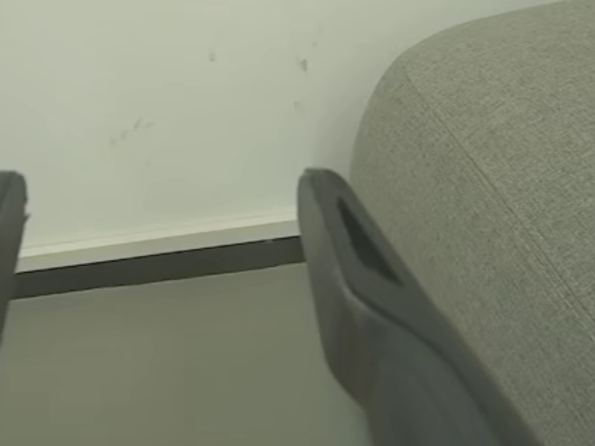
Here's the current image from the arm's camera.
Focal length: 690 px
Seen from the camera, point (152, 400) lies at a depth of 67.5 cm.
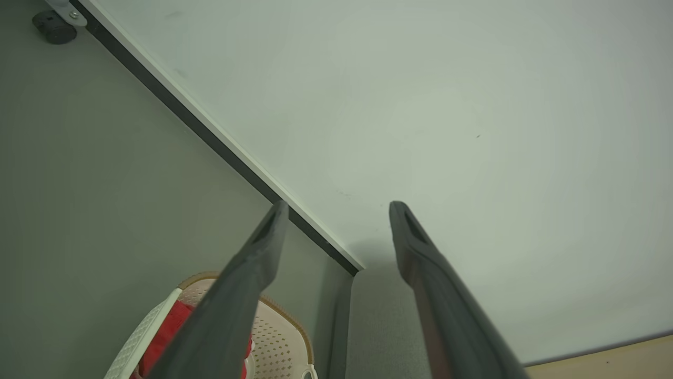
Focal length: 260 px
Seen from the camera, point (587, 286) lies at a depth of 90.5 cm.
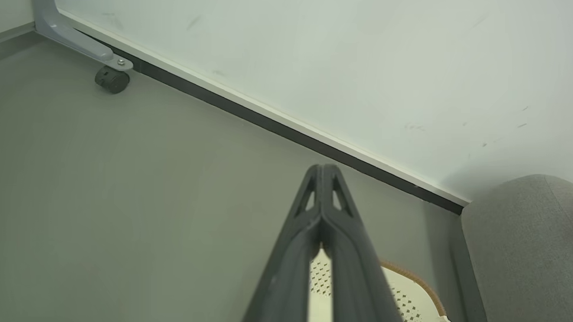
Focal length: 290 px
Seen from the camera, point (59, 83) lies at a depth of 62.3 cm.
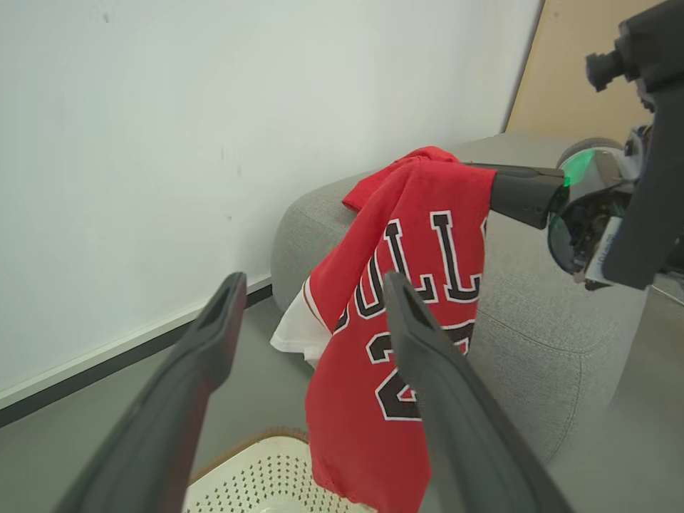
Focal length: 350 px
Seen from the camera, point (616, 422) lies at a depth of 69.6 cm.
